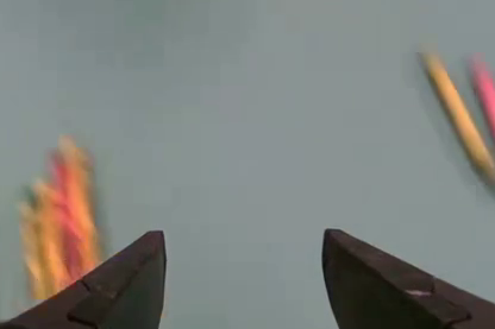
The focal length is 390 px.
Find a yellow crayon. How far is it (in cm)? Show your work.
Position in the image: (462, 119)
Opposite edges: (428, 53), (493, 183)
Apparent size = sqrt((493 - 428)**2 + (183 - 53)**2) = 145 px
Actual size ~ 8.9 cm
Depth = focal length * actual size / apparent size = 390 * 8.9 / 145 = 23.9 cm
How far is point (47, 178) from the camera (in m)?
0.217
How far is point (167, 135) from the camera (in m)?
0.225
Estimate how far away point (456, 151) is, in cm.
22.4
